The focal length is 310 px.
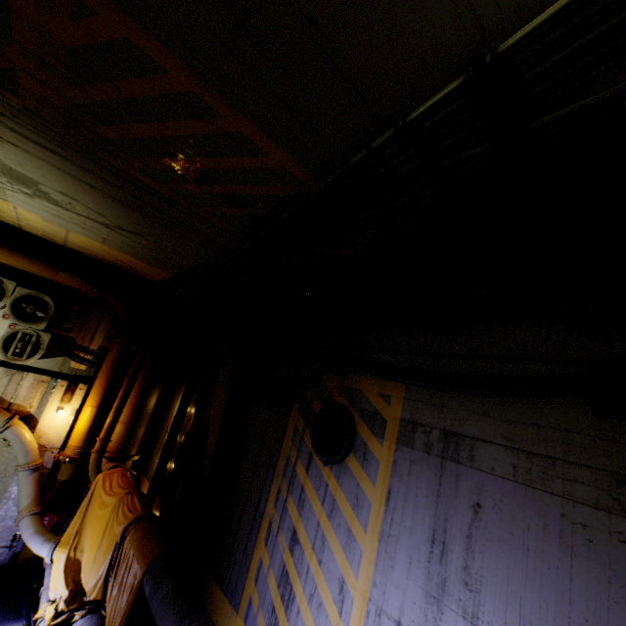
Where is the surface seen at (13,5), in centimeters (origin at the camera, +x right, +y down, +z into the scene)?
(-211, -216, 220)

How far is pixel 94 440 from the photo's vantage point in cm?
842

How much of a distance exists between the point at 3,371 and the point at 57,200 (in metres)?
4.66

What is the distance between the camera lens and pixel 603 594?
2.21 m

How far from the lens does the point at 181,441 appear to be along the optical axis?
7.95 meters

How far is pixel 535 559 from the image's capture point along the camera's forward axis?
2.52m

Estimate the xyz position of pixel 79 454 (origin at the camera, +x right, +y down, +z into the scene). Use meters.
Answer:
(-5.72, 3.46, 7.67)

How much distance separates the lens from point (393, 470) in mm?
3639

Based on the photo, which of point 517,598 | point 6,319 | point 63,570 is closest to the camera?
point 517,598

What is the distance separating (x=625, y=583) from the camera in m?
2.15

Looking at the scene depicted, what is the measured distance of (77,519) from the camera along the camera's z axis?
6.55m

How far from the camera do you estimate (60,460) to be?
7398 mm

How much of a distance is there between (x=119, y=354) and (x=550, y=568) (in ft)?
30.0

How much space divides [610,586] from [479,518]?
88 cm

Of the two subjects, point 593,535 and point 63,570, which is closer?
point 593,535

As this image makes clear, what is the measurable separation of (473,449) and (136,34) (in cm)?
444

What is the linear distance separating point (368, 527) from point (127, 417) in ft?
23.5

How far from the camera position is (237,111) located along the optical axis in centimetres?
257

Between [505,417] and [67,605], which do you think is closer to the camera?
[505,417]

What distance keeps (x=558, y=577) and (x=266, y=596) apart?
3654mm

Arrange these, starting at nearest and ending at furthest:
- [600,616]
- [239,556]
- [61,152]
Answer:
[600,616] < [61,152] < [239,556]

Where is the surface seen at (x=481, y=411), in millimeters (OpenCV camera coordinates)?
(1724, 1004, 3197)

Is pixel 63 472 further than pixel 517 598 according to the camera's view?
Yes
